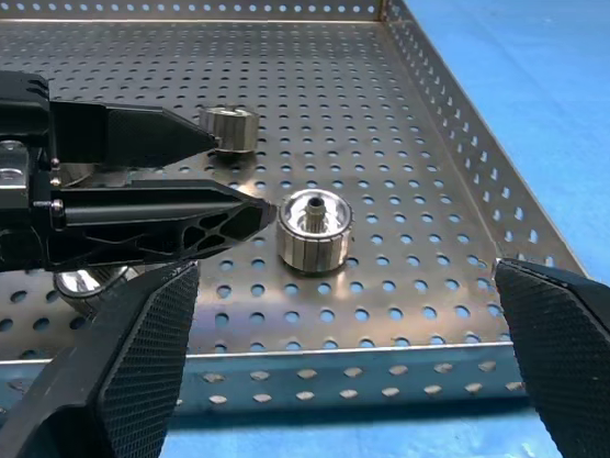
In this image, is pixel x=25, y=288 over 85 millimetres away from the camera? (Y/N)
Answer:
Y
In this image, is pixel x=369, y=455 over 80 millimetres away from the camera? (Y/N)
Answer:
Y
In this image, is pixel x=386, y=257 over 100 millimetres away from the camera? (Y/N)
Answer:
Y
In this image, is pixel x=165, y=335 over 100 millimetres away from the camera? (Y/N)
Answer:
N
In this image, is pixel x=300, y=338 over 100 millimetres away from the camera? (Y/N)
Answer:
Y
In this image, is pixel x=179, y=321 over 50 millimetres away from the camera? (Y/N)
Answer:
Y
